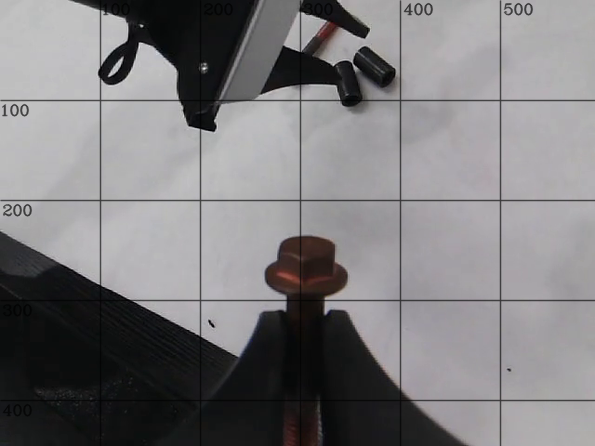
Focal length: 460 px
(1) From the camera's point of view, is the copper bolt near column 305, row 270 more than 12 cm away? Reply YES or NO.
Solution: NO
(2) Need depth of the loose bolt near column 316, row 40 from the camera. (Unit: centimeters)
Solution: In camera coordinates, the loose bolt near column 316, row 40 has a depth of 40.8 cm.
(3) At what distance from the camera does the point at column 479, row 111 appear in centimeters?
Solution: Relative to the camera, the point at column 479, row 111 sits at a depth of 34.5 cm.
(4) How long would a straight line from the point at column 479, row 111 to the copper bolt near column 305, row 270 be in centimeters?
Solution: The Euclidean distance from the point at column 479, row 111 to the copper bolt near column 305, row 270 measures 29.4 cm.
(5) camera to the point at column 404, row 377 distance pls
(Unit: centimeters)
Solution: Measured from the camera, the point at column 404, row 377 is 31.1 cm away.
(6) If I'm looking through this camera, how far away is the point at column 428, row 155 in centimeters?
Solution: From the viewpoint of this photo, the point at column 428, row 155 is 35.0 cm away.
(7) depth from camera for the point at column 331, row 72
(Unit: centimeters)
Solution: The point at column 331, row 72 sits 32.1 cm from the camera.
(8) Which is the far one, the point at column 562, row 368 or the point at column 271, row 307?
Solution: Of the two, the point at column 562, row 368 and the point at column 271, row 307, the farther is the point at column 271, row 307.
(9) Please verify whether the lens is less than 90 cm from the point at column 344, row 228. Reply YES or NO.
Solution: YES
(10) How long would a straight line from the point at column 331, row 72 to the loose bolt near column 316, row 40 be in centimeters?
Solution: The distance of the point at column 331, row 72 from the loose bolt near column 316, row 40 is about 10.2 cm.
